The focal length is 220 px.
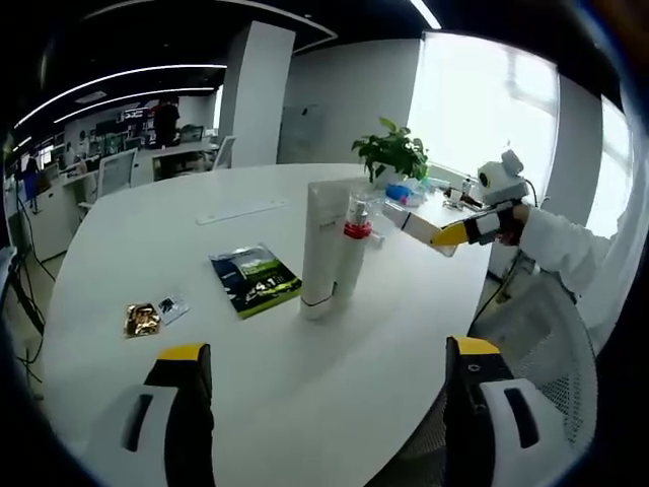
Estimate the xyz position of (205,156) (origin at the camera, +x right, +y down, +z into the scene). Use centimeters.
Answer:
(-194.6, -137.2, 280.2)

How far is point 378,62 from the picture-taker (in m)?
2.086

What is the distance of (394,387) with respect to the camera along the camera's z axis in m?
0.207

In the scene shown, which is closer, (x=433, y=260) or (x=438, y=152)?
(x=433, y=260)

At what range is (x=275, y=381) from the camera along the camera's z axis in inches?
7.82

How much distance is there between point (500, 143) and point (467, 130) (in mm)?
406

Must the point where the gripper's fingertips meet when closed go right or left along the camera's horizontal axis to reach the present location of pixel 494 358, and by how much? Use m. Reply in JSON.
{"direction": "right", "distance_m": 0.079}

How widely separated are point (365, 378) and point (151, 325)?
296 mm

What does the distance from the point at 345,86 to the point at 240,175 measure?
2648mm

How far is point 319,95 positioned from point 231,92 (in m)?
1.401

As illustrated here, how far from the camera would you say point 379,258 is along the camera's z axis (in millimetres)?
459

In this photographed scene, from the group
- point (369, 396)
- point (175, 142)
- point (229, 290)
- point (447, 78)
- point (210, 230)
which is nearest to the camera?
point (369, 396)

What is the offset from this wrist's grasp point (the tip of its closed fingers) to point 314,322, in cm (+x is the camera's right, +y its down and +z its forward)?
(-1.6, 5.9, 16.3)

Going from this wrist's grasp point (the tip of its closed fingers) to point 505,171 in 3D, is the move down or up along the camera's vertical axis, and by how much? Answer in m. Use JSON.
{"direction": "up", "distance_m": 0.154}

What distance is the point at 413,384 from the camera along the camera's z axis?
8.31 inches

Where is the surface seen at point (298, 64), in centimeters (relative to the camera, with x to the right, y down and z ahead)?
(-55.2, -332.5, 293.9)

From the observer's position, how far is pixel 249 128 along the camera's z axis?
8.389 ft

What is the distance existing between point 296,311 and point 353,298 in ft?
0.317

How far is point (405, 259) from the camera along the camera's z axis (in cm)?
47.3

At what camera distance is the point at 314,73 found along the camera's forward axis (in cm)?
279.3

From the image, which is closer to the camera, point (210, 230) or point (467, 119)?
point (210, 230)

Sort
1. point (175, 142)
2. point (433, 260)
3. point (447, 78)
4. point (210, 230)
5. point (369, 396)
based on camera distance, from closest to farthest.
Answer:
point (369, 396)
point (210, 230)
point (433, 260)
point (447, 78)
point (175, 142)

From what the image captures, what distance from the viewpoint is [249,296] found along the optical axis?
302 millimetres

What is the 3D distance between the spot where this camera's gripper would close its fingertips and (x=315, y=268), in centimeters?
12.2

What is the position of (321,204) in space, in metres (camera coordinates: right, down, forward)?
(-0.006, -0.038, 0.205)

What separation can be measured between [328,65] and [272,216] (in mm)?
3453

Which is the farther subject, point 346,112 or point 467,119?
point 346,112
